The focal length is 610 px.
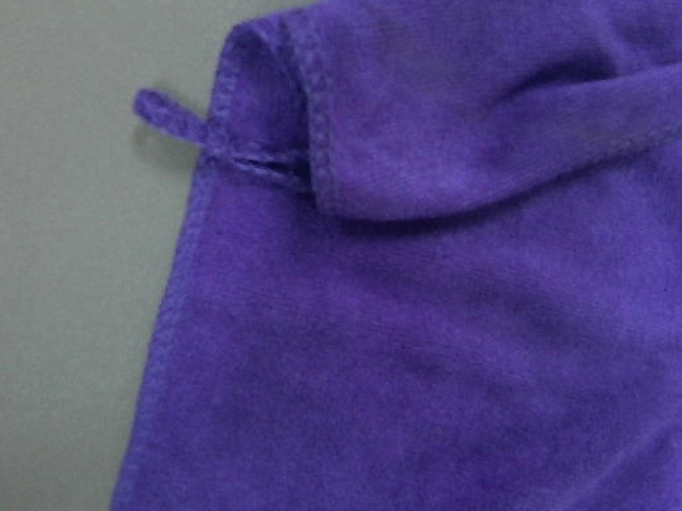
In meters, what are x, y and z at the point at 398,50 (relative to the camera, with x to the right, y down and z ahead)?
(0.013, -0.045, 0.134)

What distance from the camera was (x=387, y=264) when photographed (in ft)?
0.496

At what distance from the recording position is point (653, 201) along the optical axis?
0.533ft

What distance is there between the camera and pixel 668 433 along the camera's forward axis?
0.524ft

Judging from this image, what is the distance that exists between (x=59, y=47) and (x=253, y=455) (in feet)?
0.343

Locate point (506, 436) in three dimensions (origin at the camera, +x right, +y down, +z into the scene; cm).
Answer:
(4.4, 4.8, 15.6)

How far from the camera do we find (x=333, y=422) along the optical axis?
0.150 m

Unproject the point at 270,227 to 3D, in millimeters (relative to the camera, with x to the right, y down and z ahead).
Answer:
(-17, -7, 148)

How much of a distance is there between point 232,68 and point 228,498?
103 mm

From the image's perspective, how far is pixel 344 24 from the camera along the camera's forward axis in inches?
5.02

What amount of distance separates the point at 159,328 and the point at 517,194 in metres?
0.095

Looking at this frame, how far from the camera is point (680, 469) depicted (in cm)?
16.1

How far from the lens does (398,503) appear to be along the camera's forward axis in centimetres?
15.3

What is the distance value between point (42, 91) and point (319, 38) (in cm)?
6.5

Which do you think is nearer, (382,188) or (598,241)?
(382,188)

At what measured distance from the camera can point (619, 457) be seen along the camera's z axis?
0.516 ft

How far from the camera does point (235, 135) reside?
14.4 centimetres

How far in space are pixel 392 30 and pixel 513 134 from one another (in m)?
0.040

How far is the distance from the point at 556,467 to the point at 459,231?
0.067 meters
